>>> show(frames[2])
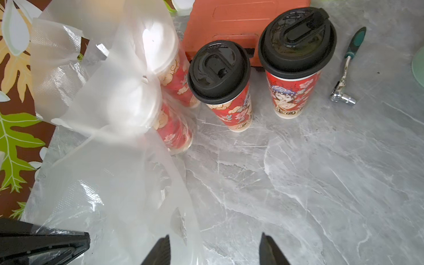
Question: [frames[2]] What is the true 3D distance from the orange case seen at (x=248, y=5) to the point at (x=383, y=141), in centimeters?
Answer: approx. 35.9 centimeters

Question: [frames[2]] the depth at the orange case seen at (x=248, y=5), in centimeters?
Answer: approx. 43.2 centimeters

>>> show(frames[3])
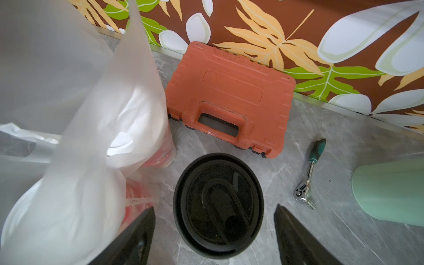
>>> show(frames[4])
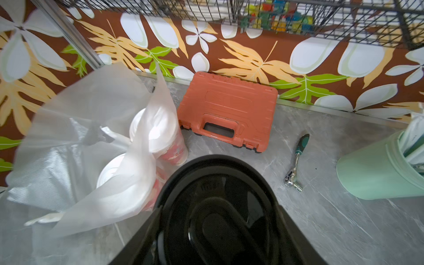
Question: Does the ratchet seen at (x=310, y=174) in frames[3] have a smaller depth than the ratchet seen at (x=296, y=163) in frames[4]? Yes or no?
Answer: yes

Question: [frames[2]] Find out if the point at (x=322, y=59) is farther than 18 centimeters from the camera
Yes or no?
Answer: yes

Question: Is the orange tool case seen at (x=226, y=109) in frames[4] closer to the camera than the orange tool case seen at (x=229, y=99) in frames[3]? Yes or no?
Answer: no

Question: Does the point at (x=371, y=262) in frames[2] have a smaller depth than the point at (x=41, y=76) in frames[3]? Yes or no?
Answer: no

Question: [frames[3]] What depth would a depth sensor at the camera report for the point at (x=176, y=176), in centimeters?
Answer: approx. 31.2 centimeters

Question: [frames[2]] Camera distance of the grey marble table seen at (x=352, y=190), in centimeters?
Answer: approx. 32.3 centimeters

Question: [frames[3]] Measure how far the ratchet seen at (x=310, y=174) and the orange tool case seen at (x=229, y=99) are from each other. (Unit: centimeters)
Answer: approx. 22.7 centimeters

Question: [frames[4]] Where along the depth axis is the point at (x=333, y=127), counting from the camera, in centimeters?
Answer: approx. 43.3 centimeters

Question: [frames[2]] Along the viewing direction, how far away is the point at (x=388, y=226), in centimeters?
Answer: approx. 29.6 centimeters

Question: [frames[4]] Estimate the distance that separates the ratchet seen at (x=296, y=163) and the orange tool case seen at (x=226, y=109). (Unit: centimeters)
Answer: approx. 22.2 centimeters

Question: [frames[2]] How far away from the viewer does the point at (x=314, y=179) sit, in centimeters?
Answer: approx. 34.4 centimeters

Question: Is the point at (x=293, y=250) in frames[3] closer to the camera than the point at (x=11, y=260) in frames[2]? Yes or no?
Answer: yes

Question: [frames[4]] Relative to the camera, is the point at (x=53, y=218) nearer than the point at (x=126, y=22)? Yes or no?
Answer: yes

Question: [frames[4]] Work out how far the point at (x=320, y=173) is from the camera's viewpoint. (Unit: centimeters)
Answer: approx. 38.4 centimeters

